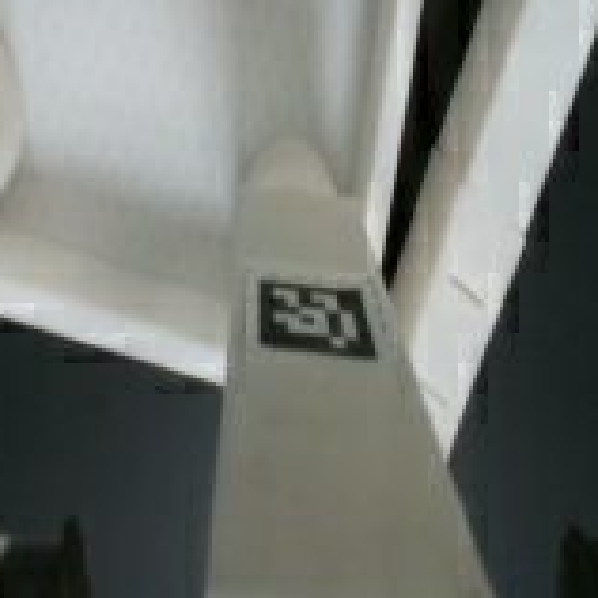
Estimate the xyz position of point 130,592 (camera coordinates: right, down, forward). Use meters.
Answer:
(-0.063, 0.062, 0.225)

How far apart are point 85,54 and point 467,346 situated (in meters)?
0.128

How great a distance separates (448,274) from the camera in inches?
7.02

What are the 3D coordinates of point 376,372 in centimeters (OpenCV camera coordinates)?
(1.3, 0.7, 9.7)

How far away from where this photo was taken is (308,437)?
8.2cm

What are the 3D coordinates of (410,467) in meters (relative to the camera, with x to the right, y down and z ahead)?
(0.015, 0.013, 0.080)

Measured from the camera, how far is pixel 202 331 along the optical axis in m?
0.183

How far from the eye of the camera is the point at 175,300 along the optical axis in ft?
0.632

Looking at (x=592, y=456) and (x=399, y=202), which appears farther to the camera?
(x=592, y=456)

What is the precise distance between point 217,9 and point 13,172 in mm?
71

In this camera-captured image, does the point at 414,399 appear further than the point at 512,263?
No

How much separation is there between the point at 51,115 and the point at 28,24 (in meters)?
0.017

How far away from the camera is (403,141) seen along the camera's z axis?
19.9cm

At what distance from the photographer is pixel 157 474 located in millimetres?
217

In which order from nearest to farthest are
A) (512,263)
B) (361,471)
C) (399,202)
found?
(361,471)
(512,263)
(399,202)

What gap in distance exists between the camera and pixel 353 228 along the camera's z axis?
149 millimetres

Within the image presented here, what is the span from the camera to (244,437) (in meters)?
0.080

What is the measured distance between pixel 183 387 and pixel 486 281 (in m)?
0.104

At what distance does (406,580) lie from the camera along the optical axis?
66 mm

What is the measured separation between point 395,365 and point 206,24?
0.362 feet

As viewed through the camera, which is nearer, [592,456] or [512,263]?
[512,263]

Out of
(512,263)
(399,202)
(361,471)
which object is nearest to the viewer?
(361,471)

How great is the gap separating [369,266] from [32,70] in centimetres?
11.7
